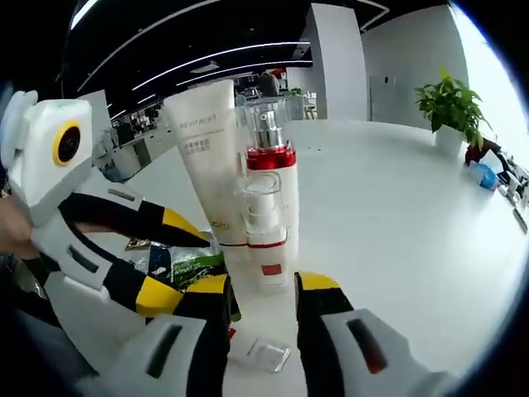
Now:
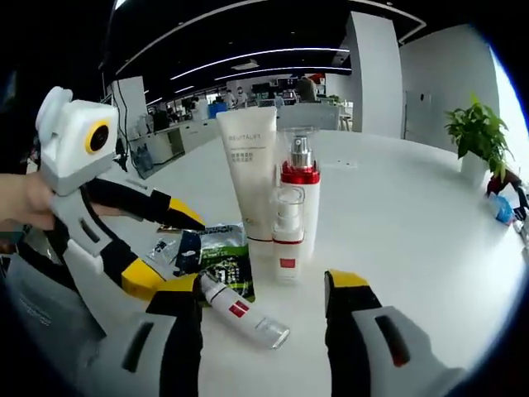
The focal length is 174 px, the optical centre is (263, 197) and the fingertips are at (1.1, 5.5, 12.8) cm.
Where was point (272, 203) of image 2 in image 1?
[238, 194]
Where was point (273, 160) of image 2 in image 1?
[234, 144]
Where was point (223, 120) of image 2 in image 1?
[172, 106]
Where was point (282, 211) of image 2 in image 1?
[253, 205]
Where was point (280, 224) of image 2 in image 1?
[253, 223]
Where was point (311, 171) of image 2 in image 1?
[284, 151]
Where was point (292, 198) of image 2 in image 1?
[264, 186]
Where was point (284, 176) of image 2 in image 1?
[251, 162]
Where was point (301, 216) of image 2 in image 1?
[279, 209]
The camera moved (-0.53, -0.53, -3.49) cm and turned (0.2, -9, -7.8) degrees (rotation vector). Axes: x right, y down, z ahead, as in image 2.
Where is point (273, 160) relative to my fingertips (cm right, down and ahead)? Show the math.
In image 1: (234, 144)
Lens distortion: small
Without the rotation = (234, 144) rotated by (-0.2, 9, 7.8) degrees = (269, 144)
Parallax in y = 144 - 160 = -16 px
Pixels from centre = 144 - 197 = -53 px
Depth = (focal length × move down - pixels from centre × move ahead) / parallax = (174 × (-0.53) - (-53) × (-3.49)) / (-16) = (-92.22 - 184.97) / (-16) = -277.19 / (-16) = 17.3 cm
Right of the camera = (x - centre x) × depth / focal length = (273 - 263) × 17.3 / 174 = 1.0 cm
Down from the camera = (y - centre y) × depth / focal length = (160 - 197) × 17.3 / 174 = -3.7 cm
Offset = (right, down, depth) - fingertips = (1.0, -3.7, 17.3) - (1.1, 5.5, 12.8) = (-0.1, -9.2, 4.5) cm
Between the fingers? no
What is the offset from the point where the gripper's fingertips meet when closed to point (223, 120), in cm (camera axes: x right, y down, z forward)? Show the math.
In image 1: (172, 106)
Lens distortion: too large to triangulate
Depth ≈ 15.5 cm
Right of the camera ≈ -3.9 cm
Down from the camera ≈ -7.5 cm
Offset = (right, down, depth) - fingertips = (-3.9, -7.5, 15.5) - (1.1, 5.5, 12.8) = (-5.0, -13.0, 2.7) cm
Between the fingers? no
